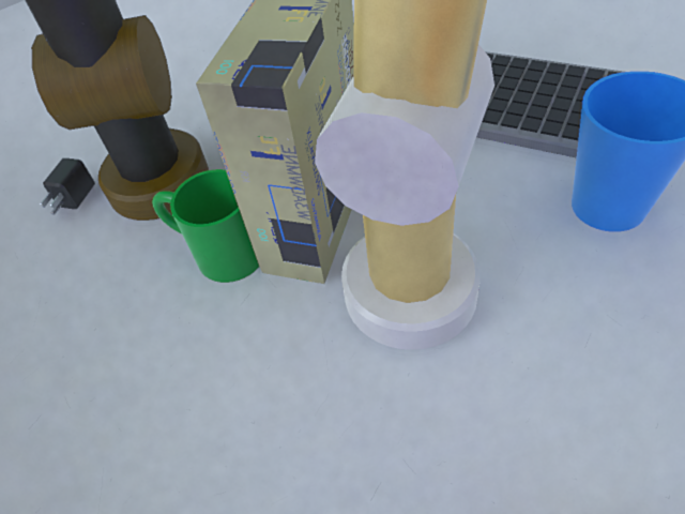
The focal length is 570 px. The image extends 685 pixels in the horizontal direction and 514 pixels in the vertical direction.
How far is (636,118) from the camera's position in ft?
1.574

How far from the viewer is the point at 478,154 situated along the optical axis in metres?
0.572

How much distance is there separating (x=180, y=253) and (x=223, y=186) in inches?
3.27

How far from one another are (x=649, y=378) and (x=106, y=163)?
516mm

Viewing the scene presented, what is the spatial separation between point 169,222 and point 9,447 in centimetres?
22.5

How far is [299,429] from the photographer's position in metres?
0.413

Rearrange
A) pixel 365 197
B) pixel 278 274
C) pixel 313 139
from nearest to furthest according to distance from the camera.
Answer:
pixel 365 197 → pixel 313 139 → pixel 278 274

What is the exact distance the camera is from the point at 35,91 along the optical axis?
73.8cm

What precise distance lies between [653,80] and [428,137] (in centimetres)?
27.2

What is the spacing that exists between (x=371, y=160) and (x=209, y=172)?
0.722 feet

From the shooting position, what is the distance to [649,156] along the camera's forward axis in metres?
0.417

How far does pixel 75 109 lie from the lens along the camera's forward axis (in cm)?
46.6

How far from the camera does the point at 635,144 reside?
411mm

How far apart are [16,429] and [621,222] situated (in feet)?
1.689

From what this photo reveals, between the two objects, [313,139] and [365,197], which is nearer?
[365,197]

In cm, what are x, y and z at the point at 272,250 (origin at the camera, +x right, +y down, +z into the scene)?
(-5.9, -0.6, 47.2)

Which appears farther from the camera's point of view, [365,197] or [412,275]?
[412,275]

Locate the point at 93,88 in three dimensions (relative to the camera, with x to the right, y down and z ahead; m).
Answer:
(-0.204, -0.138, 0.455)

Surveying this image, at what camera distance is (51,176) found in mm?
564

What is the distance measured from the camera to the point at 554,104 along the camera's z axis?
0.580 meters

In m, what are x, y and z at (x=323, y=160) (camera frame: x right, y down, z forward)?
(-0.011, -0.055, 0.322)

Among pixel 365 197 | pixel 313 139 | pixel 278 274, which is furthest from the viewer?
pixel 278 274
